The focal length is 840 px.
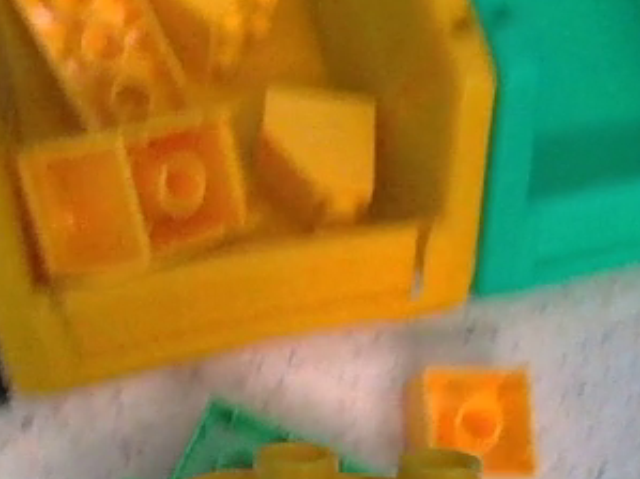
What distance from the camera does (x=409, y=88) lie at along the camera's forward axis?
221 mm

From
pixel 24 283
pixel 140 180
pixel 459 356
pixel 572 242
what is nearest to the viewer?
pixel 24 283

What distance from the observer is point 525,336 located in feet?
0.86

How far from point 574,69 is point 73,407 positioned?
0.659 ft

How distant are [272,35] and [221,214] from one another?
3.44 inches

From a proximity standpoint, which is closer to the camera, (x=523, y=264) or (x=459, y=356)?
(x=523, y=264)

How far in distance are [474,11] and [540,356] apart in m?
0.11

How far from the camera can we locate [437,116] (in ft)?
0.68

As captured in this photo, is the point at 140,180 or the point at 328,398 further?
the point at 328,398

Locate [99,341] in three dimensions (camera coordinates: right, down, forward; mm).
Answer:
(-52, 24, 199)

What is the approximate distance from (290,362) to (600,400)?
10.0 centimetres

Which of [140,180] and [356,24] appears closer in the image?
[140,180]

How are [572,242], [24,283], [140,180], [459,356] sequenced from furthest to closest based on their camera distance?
[459,356]
[572,242]
[140,180]
[24,283]

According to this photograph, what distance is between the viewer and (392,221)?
0.24 metres

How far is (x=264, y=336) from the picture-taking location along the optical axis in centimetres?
21.3

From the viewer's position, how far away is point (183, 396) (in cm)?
23.6

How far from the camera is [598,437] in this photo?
0.25 m

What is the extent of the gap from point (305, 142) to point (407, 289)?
0.05 m

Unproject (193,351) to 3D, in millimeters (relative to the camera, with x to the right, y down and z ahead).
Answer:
(-31, 28, 208)

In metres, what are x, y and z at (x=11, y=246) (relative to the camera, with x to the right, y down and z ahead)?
(-0.066, 0.002, 0.180)

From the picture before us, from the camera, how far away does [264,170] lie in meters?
0.24

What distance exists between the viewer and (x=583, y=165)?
282 mm

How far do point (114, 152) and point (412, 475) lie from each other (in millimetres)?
136
